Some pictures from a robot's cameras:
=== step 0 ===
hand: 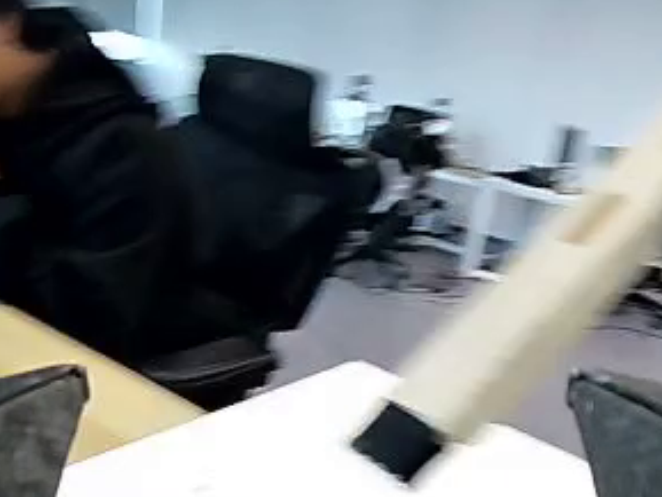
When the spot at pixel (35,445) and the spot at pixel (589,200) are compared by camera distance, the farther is the spot at pixel (589,200).
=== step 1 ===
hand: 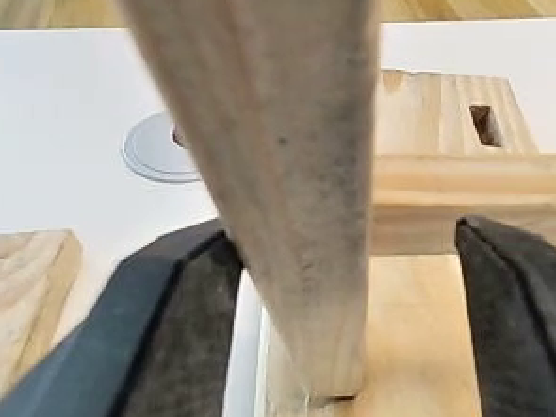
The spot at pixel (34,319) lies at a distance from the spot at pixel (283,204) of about seventeen centimetres.
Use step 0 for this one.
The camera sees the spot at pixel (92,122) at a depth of eighty-nine centimetres.
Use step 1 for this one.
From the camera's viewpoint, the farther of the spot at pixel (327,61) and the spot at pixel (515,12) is the spot at pixel (515,12).
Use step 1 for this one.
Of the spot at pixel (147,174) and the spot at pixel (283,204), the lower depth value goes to the spot at pixel (283,204).
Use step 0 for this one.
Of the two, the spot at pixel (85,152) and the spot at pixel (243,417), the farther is the spot at pixel (85,152).
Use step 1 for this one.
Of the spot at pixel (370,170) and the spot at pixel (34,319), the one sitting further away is the spot at pixel (34,319).
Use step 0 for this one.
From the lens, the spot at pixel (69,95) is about ninety centimetres away.
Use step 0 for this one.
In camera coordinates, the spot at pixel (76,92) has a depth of ninety centimetres.
